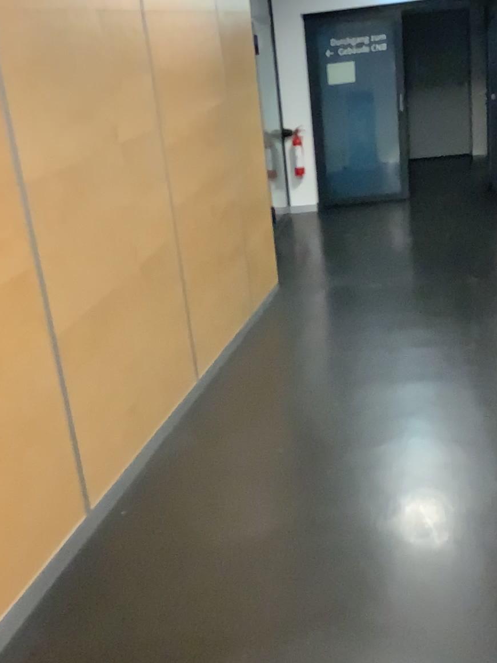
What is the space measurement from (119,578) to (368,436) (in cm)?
139

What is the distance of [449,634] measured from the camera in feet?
7.69

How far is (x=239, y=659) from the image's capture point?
2324 millimetres

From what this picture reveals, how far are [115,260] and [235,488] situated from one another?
3.30 ft

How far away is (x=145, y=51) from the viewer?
165 inches

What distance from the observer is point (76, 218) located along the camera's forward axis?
327cm

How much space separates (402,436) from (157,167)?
1663 millimetres

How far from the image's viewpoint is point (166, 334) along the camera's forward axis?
4.31 meters

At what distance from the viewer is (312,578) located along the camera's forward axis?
2716 millimetres

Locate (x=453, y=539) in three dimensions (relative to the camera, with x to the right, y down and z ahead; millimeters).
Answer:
(648, 657, 2858)

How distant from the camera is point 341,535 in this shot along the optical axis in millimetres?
2974

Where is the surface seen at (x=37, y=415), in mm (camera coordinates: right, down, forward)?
(-652, 261, 2843)

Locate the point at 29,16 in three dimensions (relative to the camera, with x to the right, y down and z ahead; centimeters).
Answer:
(-69, -99, 298)

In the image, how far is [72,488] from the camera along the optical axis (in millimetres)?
3108

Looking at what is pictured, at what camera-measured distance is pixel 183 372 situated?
15.1 feet
